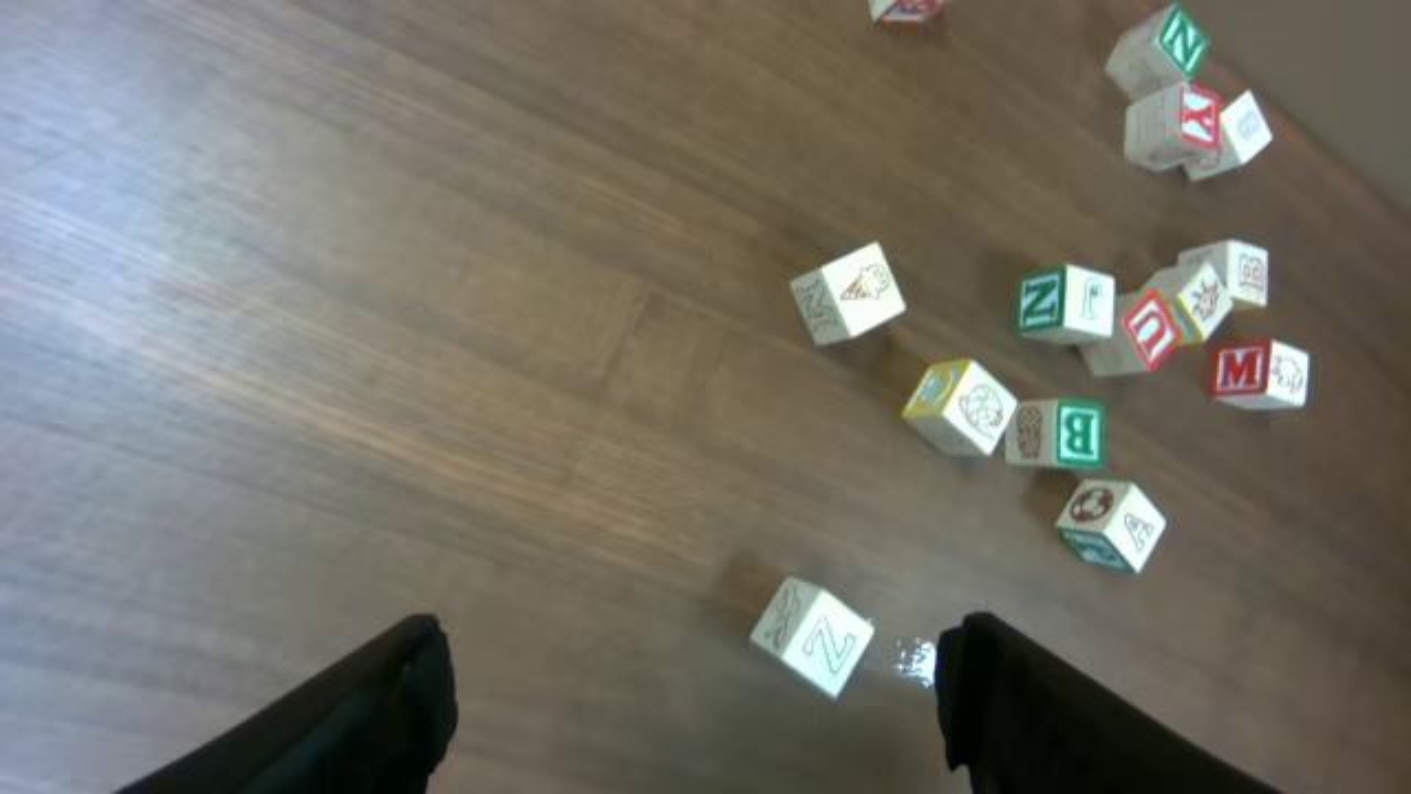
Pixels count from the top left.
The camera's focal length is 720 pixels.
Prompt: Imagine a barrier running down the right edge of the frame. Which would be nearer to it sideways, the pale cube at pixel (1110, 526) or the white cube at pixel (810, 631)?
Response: the pale cube

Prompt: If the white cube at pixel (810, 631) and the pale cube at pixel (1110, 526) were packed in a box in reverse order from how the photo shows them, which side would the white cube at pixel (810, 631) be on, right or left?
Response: right

